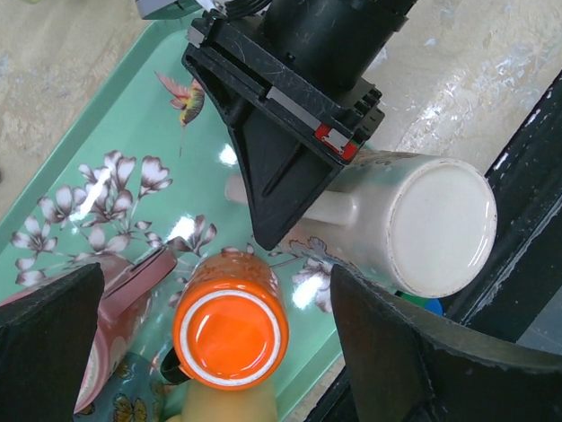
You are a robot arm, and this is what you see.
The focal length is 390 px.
Pick the item nearer the photo's left edge: the orange mug at 226,354 or the pink mug at 123,305?
the pink mug
If the photo were cut vertically halfway between the pink mug at 123,305 and the orange mug at 226,354, would the pink mug at 123,305 be on the right or left piece?
left
Which direction, left or right, would you tug the green tray at 120,141 to get it farther from the middle of the image?
left
